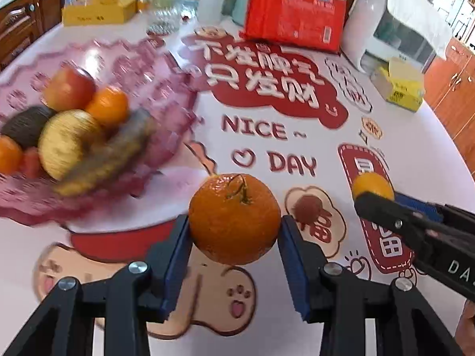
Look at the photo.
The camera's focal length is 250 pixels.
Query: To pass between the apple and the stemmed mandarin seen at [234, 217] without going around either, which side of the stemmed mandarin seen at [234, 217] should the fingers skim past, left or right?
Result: Left.
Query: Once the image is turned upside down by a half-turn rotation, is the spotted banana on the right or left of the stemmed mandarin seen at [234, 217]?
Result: Right.
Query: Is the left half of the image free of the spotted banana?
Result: No.
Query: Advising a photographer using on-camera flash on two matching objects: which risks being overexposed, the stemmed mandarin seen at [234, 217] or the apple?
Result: The stemmed mandarin.
